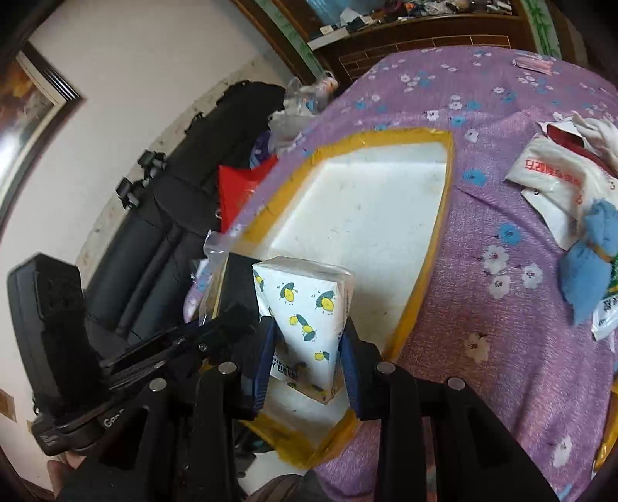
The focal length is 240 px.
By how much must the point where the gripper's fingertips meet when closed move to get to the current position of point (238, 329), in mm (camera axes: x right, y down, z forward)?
(-44, 7, 13)

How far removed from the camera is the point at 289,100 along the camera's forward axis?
1.060m

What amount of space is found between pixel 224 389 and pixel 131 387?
5.3 cm

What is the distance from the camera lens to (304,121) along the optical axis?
0.881 meters

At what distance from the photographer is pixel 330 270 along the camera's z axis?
11.4 centimetres

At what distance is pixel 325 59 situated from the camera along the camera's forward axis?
104.2 centimetres

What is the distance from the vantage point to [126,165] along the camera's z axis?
90.5 centimetres

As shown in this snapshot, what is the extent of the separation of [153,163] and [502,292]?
129.3 cm

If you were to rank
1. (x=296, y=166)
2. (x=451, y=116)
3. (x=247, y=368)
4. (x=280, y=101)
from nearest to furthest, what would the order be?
1. (x=247, y=368)
2. (x=451, y=116)
3. (x=296, y=166)
4. (x=280, y=101)

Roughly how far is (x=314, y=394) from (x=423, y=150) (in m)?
0.240

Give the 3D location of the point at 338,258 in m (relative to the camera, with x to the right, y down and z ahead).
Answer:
(0.029, -0.002, 0.218)

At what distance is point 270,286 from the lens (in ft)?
0.381

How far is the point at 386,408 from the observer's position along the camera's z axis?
0.065 m

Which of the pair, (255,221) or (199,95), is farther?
(199,95)

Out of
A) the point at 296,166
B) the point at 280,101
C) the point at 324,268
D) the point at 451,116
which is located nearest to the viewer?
the point at 324,268

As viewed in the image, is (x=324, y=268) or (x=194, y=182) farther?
(x=194, y=182)

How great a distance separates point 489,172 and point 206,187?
3.613 ft

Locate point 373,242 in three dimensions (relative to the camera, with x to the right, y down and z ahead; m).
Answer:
(0.060, -0.017, 0.208)

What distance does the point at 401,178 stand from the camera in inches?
9.06

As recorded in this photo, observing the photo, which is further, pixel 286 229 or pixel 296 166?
pixel 296 166

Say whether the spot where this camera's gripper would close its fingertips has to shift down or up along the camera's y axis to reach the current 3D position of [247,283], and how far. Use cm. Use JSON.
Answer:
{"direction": "up", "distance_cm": 2.1}

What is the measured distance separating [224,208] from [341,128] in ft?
1.967

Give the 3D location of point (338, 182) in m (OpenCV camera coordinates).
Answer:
(0.038, -0.097, 0.280)

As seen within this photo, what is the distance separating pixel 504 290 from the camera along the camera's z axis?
12.5 cm

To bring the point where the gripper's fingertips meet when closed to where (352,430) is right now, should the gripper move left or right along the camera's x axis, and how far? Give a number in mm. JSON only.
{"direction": "right", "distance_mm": 22}

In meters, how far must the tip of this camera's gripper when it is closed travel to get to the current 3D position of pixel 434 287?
0.100

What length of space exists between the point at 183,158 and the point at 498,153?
3.921 feet
